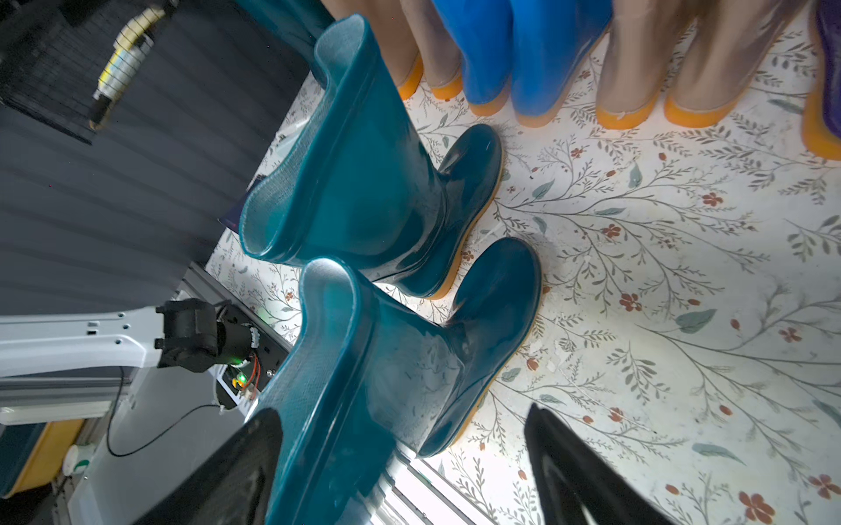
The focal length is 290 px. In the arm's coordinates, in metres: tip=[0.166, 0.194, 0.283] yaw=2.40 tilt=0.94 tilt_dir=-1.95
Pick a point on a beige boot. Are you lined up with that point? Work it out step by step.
Beige boot: pixel (740, 28)
Going straight down, the gripper lands at: (517, 400)
Gap right in the picture ≈ 0.211 m
Gap up in the picture ≈ 0.252 m
Picture right, in the arm's axes = (cos(yaw), sin(yaw)) = (cos(2.40), sin(2.40)) = (-0.737, 0.675)
Picture up, in the arm's axes = (-sin(yaw), cos(yaw)) = (-0.675, -0.737)
Move = gap right × picture right + gap up × picture up = 0.211 × (-0.737, 0.675) + 0.252 × (-0.675, -0.737) = (-0.326, -0.043) m
New position = tip + move = (0.166, 0.194) + (-0.326, -0.043) = (-0.160, 0.151) m
Length of the move = √((-0.326)² + (-0.043)²) = 0.329 m
Lined up (within 0.02 m)? 0.329 ≥ 0.02, so no
